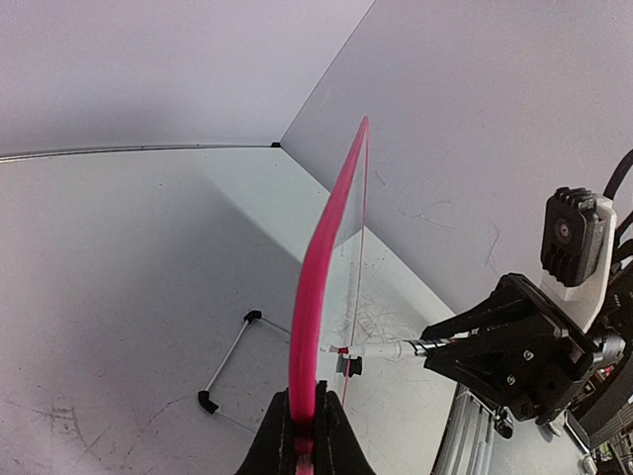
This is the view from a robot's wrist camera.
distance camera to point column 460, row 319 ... 183 mm.
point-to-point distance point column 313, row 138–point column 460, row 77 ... 437 mm.
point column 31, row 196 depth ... 344 mm.
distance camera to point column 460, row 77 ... 694 mm.
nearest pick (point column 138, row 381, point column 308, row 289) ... Point column 308, row 289.
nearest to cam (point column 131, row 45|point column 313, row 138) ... Point column 131, row 45.
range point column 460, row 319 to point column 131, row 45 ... 559 mm.
